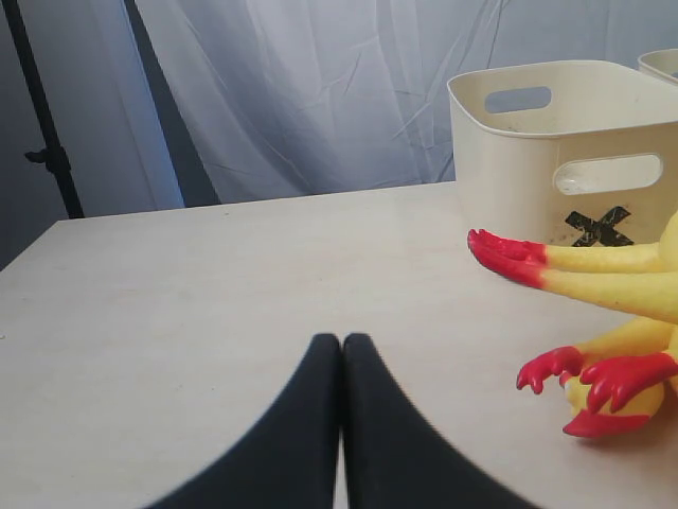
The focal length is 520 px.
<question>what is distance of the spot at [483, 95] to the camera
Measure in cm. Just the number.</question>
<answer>60.2</answer>
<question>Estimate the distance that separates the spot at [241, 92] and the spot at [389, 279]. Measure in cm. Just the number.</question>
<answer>49.8</answer>
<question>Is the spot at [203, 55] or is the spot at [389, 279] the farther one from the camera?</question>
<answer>spot at [203, 55]</answer>
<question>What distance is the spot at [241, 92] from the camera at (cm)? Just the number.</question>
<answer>86.2</answer>
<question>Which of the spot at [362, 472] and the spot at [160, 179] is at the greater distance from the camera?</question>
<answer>spot at [160, 179]</answer>
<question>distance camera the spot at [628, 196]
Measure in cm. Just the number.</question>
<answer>40.8</answer>
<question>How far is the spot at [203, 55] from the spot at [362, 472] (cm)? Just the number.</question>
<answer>86.7</answer>
